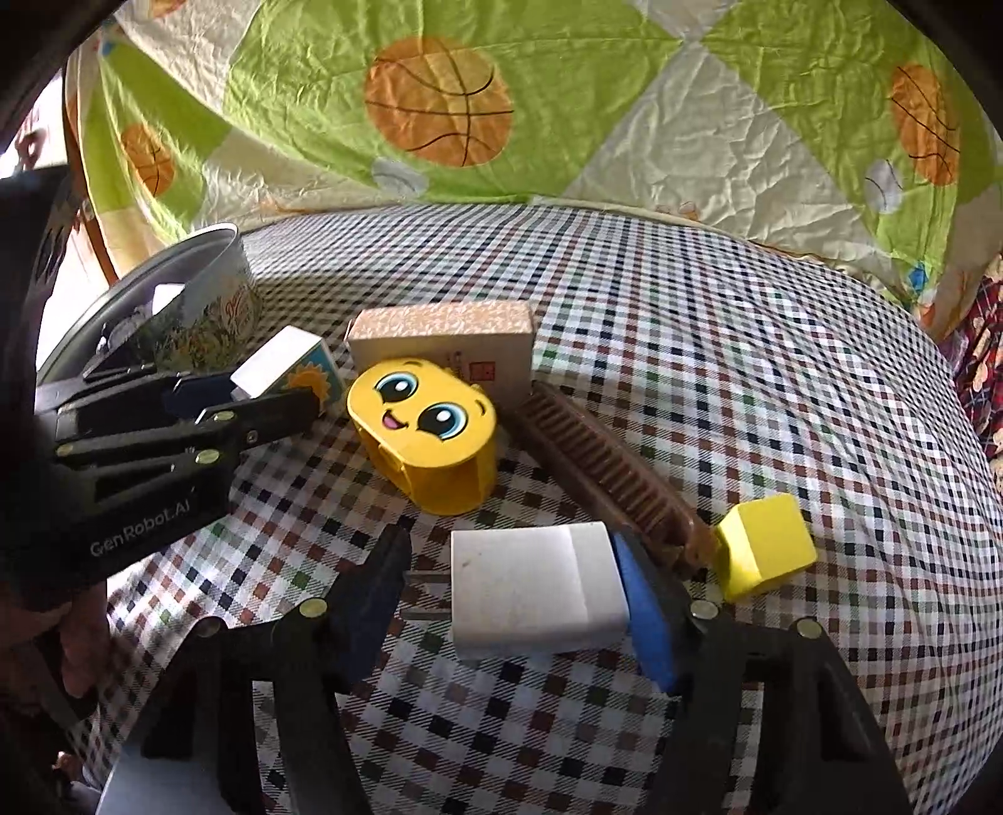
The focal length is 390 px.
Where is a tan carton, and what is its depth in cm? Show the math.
Location: (442, 341)
Opposite edges: (350, 354), (532, 354)
Size in pixels = 532 - 350 = 182 px
Real size ~ 7.4 cm
Distance from the camera = focal length * real size / size in pixels = 390 * 7.4 / 182 = 15.9 cm
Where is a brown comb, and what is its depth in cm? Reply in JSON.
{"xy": [601, 477], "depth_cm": 13.0}
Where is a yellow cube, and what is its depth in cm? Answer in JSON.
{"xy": [764, 545], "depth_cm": 9.9}
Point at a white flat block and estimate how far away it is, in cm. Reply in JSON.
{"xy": [538, 589], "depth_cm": 9.5}
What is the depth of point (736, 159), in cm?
25.2
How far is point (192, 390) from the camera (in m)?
0.123
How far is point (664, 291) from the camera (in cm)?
24.4
